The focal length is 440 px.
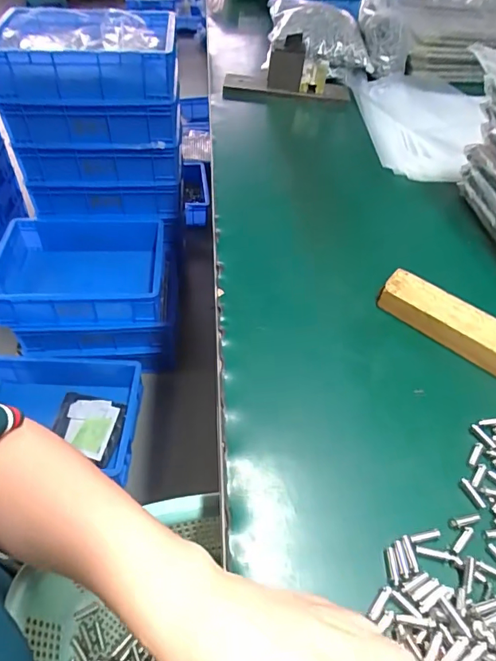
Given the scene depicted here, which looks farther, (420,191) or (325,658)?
(420,191)

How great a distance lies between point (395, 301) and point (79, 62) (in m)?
0.89

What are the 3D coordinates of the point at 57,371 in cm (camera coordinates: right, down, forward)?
(-51.1, 10.9, 117.0)

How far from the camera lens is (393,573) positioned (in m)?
0.28

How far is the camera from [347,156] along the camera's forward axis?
640mm

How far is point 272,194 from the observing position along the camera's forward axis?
594 mm

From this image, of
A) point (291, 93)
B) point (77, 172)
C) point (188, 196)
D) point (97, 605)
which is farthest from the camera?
point (188, 196)

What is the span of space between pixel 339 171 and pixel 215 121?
8.19 inches

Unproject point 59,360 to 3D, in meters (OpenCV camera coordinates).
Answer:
(-0.501, 0.079, 1.158)

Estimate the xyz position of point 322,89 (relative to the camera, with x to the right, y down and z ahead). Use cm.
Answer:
(12.1, -39.6, 72.7)

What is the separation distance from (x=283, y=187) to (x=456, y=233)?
0.754ft

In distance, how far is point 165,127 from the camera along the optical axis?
3.371ft

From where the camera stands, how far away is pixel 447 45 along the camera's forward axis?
2.512ft

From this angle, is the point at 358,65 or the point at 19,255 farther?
the point at 19,255

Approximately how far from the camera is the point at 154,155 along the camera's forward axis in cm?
108.0

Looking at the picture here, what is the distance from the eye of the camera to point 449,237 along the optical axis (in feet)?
1.87

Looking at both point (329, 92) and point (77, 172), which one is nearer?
point (329, 92)

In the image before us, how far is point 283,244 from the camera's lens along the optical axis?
1.922 ft

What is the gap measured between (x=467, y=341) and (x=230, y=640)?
30.2cm

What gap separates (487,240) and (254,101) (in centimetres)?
41.9

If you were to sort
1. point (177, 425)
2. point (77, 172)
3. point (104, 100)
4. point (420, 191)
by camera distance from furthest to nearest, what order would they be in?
point (177, 425), point (77, 172), point (104, 100), point (420, 191)

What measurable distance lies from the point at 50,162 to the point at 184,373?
679 mm

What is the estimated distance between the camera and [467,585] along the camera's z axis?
0.28 meters
